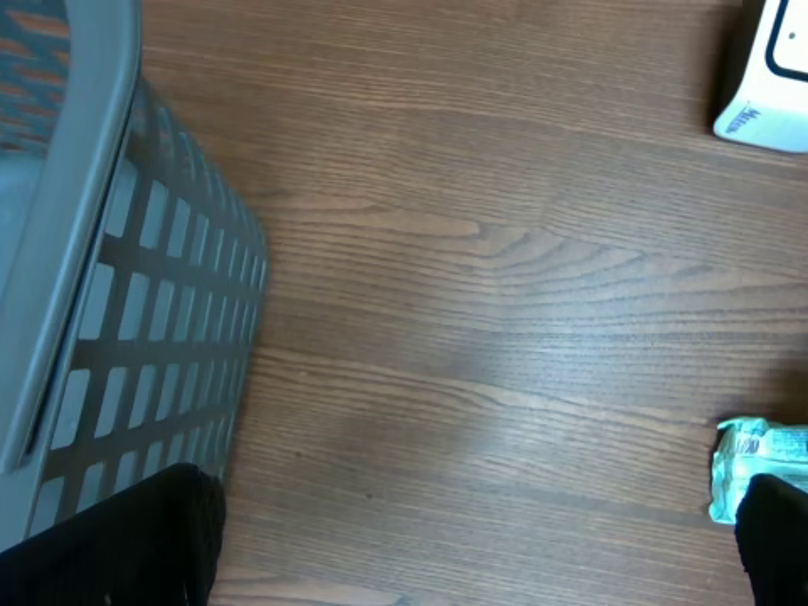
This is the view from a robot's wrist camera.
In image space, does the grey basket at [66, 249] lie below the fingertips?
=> No.
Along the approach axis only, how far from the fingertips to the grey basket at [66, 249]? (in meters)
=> About 0.056 meters.
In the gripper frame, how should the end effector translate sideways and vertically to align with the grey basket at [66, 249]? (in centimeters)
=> 10.1 centimeters to the left, 2.5 centimeters up.
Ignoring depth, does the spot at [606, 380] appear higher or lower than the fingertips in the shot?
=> Higher.
